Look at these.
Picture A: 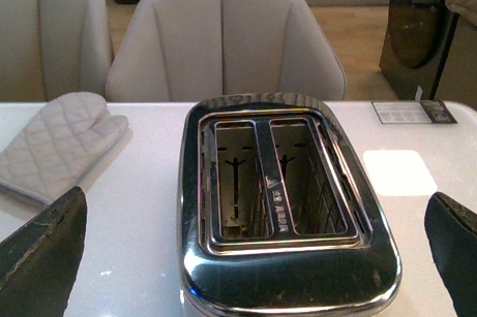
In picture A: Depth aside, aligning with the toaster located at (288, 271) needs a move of 3.4 centimeters to the right and 14.9 centimeters down.
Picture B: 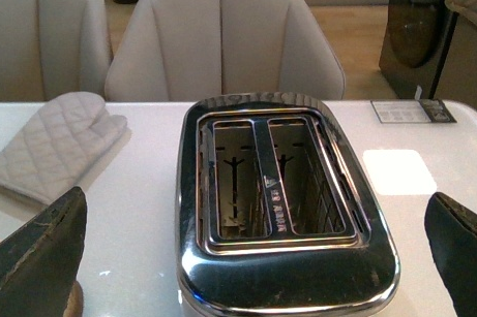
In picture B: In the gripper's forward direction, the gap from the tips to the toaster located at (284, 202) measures 16.0 centimeters.
